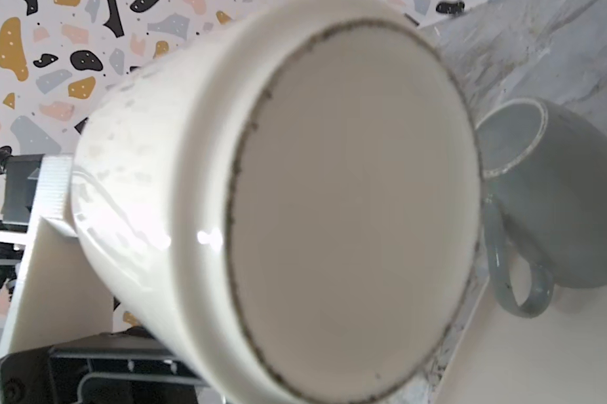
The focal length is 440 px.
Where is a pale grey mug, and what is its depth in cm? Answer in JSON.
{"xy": [577, 209], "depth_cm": 23.7}
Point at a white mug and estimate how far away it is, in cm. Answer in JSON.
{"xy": [236, 187], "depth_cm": 6.3}
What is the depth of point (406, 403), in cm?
34.8
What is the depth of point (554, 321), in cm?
28.3
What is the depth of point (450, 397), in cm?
31.7
